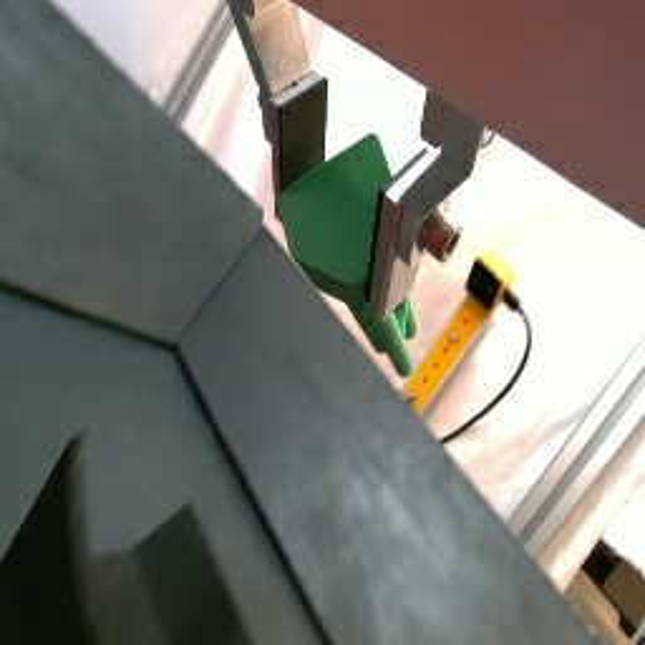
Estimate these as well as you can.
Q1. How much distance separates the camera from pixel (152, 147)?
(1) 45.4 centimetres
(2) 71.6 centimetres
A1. 1

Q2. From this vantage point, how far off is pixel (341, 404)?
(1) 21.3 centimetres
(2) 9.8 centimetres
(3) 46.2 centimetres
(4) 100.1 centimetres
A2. 3

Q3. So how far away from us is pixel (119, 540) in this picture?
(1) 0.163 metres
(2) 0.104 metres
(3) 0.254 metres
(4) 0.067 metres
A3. 3

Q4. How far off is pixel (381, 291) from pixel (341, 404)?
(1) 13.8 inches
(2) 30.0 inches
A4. 1

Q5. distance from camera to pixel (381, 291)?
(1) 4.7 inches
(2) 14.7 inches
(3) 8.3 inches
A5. 1

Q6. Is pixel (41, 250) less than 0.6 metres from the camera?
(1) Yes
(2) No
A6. 1

